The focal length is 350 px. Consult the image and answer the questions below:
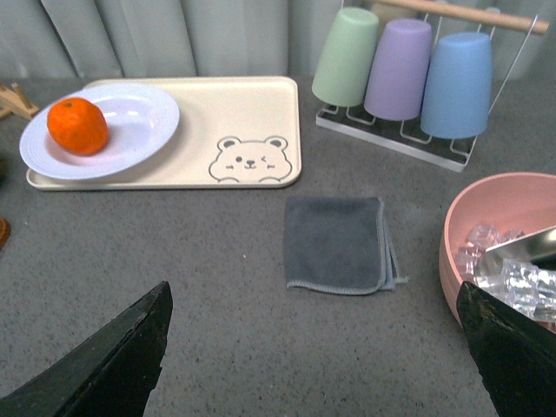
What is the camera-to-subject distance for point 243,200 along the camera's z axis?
467 mm

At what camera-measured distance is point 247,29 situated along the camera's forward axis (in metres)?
0.581

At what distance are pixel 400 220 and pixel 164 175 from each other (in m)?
0.328

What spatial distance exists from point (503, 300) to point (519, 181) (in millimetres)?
123

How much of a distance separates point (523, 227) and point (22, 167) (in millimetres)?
679

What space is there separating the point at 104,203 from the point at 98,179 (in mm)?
37

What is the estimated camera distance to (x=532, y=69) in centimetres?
62.6

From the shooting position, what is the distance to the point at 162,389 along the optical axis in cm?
31.3

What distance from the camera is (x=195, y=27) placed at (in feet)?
1.907

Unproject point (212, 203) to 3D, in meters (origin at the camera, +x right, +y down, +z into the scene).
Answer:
(-0.089, -0.012, 0.463)

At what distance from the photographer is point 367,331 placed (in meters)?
0.345

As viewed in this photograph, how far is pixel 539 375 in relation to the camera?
2.75 inches

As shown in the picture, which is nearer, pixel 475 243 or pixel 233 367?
pixel 233 367

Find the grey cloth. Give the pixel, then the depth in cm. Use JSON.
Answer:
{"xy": [338, 244], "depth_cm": 40.9}

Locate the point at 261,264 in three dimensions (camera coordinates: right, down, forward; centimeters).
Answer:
(-2.0, 6.0, 39.9)

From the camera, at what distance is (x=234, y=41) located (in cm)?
59.2

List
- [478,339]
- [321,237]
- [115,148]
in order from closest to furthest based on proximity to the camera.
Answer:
1. [478,339]
2. [321,237]
3. [115,148]

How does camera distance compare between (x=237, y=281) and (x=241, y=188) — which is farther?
(x=241, y=188)
